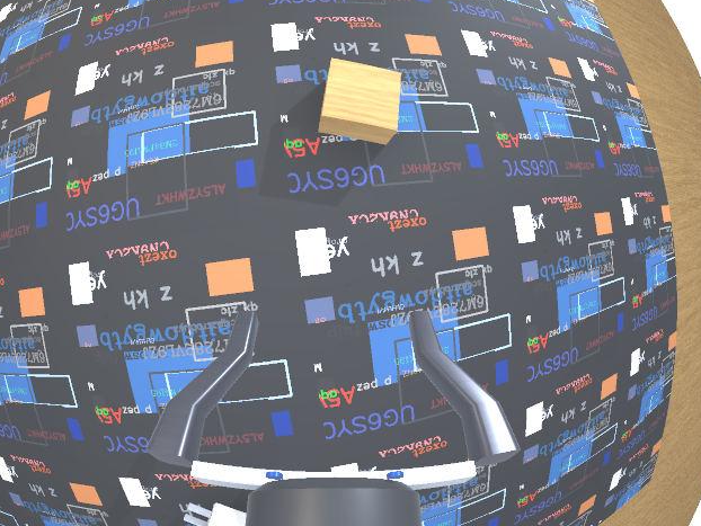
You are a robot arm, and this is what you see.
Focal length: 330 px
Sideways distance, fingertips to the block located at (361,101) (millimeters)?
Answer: right by 17 millimetres
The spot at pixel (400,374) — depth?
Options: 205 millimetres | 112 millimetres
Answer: 205 millimetres
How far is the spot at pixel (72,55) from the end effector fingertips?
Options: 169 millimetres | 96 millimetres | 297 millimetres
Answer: 297 millimetres
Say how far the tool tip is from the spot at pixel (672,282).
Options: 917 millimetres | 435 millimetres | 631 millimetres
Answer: 435 millimetres
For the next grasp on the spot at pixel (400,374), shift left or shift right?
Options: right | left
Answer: right
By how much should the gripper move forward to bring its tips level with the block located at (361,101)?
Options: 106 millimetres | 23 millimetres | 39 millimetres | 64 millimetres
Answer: 106 millimetres
